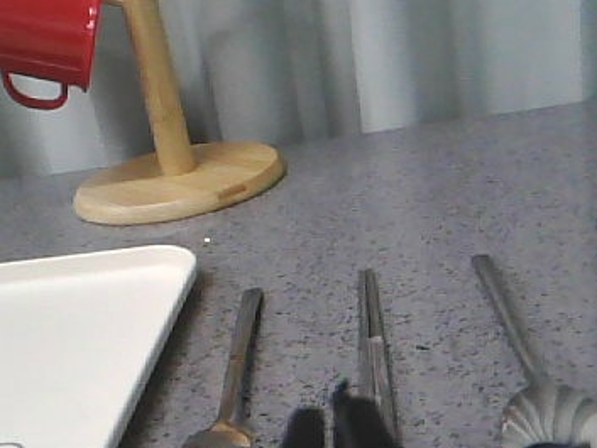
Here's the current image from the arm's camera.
direct distance point (190,399)–point (247,109) (inches)	14.7
point (386,10) distance to camera (inches)	24.5
point (190,399) observed depth (inches)	13.0
point (403,440) distance from viewpoint (inches)	11.2
point (553,349) to point (386,10) dist (inches)	14.5
real distance point (46,447) to point (403,440) (inches)	5.2
